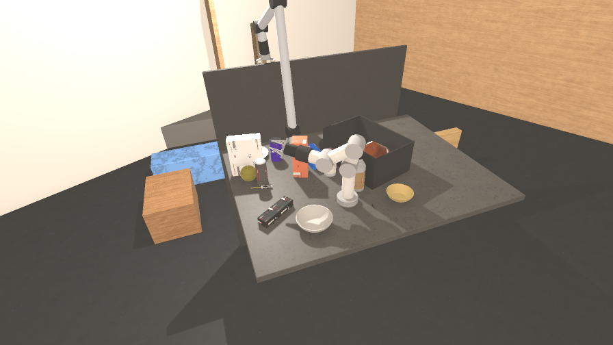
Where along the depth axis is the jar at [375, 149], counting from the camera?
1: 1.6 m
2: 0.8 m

1

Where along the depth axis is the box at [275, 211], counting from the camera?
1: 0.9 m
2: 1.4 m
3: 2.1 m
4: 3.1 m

2

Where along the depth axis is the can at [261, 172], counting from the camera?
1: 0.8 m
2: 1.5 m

2

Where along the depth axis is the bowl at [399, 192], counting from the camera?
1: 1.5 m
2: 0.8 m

1

